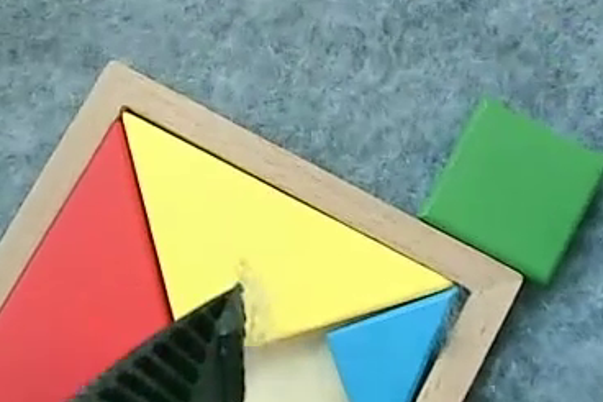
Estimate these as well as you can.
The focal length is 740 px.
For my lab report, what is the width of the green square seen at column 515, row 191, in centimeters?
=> Roughly 3.5 centimeters.
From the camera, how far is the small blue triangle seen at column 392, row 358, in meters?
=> Roughly 0.179 meters.
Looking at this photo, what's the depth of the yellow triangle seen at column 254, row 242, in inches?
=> Roughly 7.4 inches.
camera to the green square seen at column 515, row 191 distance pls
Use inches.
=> Roughly 7.3 inches.
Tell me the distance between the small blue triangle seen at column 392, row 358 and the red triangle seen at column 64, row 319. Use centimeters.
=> Roughly 8.3 centimeters.
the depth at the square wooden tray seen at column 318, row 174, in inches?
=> Roughly 7.5 inches.
